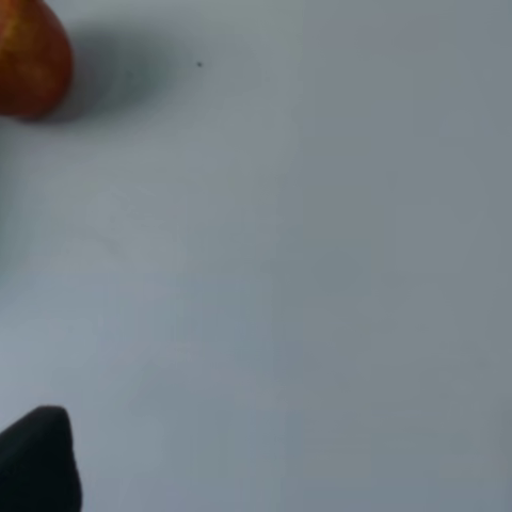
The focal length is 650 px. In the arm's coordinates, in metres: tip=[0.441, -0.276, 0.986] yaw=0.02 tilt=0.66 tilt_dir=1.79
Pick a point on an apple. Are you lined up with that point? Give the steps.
Apple: at (11, 60)
Going straight down, the gripper lands at: (364, 419)
Offset right in the image ≈ -0.199 m
Offset up in the image ≈ 0.206 m
Image right, in the arm's axes = (cos(yaw), sin(yaw)) = (cos(0.02), sin(0.02)) = (1.000, 0.020)
Image up, in the arm's axes = (-sin(yaw), cos(yaw)) = (-0.020, 1.000)
Move = offset right · image right + offset up · image up = -0.199 · (1.000, 0.020) + 0.206 · (-0.020, 1.000) = (-0.203, 0.202) m
Goal = tip + move = (0.441, -0.276) + (-0.203, 0.202) = (0.238, -0.074) m
Length of the move = √((-0.203)² + 0.202²) = 0.286 m
Lined up (within 0.02 m)? 0.286 ≥ 0.02, so no
